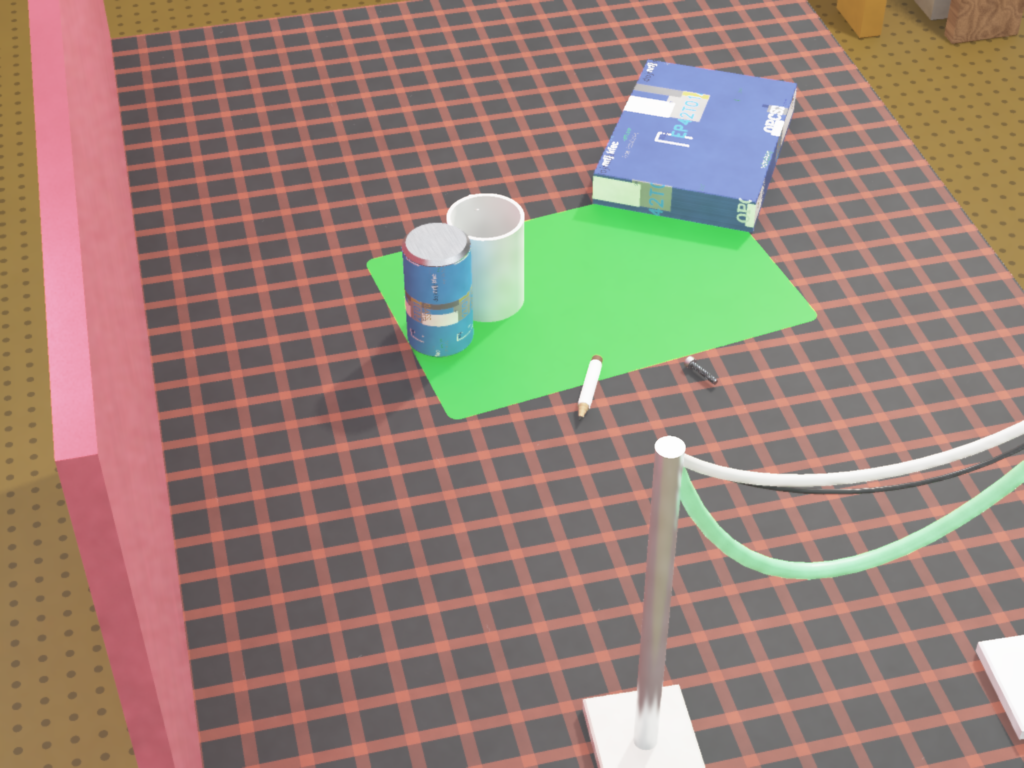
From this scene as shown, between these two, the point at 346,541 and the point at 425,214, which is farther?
the point at 425,214

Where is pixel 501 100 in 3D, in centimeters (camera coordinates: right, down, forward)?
(-1.3, -33.9, 197.2)

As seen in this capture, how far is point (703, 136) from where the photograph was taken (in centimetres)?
183.9

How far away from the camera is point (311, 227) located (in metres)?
1.789

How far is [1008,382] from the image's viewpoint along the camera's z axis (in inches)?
63.04

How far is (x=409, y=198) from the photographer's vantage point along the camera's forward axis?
1.827 m

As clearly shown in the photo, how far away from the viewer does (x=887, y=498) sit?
1.488 meters

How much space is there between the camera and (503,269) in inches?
64.20

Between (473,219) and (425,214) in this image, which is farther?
(425,214)

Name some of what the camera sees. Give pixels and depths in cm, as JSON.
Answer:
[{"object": "mug", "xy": [493, 254], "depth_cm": 161.4}, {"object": "marker", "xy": [589, 384], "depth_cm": 158.4}]

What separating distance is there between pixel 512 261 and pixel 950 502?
478 mm

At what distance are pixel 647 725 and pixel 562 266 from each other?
2.035ft

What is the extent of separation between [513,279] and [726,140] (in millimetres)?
343

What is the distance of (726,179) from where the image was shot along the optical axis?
1779 millimetres

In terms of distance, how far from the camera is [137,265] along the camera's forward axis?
170.1cm

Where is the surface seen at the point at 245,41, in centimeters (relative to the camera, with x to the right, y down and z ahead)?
(-33.5, -43.0, 207.4)

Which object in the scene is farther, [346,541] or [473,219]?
[473,219]

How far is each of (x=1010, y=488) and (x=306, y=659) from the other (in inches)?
22.75
